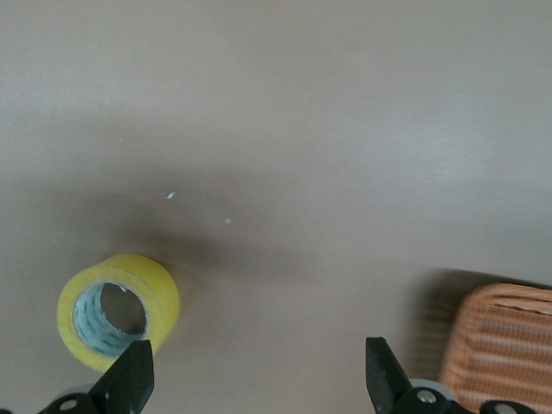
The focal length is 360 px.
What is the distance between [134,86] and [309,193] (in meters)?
0.207

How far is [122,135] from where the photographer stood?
373 mm

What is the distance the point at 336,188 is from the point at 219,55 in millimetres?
174

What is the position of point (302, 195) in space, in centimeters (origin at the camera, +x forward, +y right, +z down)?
(36.8, 2.7, -1.1)

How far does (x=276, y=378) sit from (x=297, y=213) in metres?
0.184

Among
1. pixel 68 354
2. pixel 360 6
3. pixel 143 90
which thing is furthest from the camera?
pixel 68 354

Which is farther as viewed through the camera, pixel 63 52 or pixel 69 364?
pixel 69 364

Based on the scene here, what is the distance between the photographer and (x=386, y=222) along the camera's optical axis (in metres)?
0.365

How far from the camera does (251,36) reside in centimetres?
35.3

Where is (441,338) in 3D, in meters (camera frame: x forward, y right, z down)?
(0.372, 0.174, 0.139)

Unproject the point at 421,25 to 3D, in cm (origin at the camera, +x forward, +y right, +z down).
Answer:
(34.1, 13.8, -17.2)

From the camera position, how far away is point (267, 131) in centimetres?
36.2

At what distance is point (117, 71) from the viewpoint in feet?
1.198

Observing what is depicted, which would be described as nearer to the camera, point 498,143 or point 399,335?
point 498,143

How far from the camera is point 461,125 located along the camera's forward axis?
0.349m

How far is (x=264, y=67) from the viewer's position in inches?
13.99

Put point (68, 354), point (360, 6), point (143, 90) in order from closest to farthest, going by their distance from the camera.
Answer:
point (360, 6) → point (143, 90) → point (68, 354)

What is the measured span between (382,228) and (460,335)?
0.391 feet

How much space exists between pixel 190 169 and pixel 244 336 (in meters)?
0.187

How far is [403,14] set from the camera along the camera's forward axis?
1.118ft

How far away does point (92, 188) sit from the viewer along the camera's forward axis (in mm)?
382

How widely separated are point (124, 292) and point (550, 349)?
0.455 m
